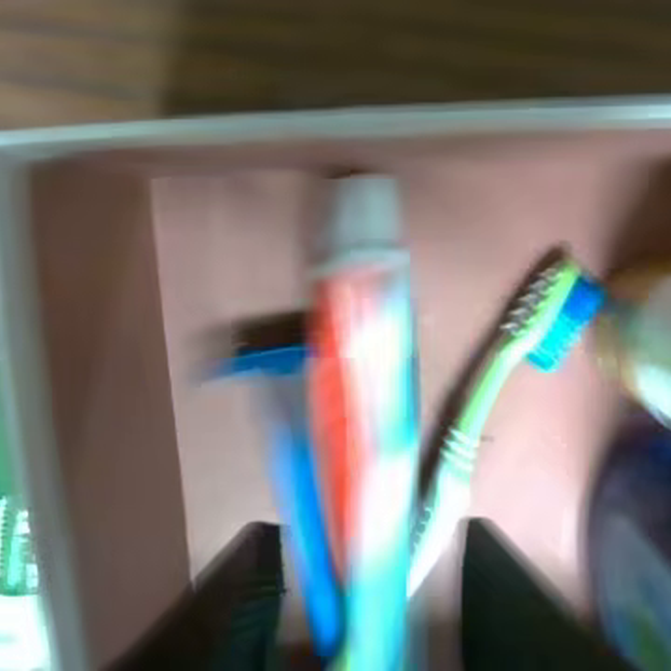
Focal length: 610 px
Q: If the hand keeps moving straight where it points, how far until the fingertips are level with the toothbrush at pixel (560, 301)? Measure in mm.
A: approx. 89 millimeters
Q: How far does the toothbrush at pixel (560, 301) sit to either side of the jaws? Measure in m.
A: 0.059 meters to the right
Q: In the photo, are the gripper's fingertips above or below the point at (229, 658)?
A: above
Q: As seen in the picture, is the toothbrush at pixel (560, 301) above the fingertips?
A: yes
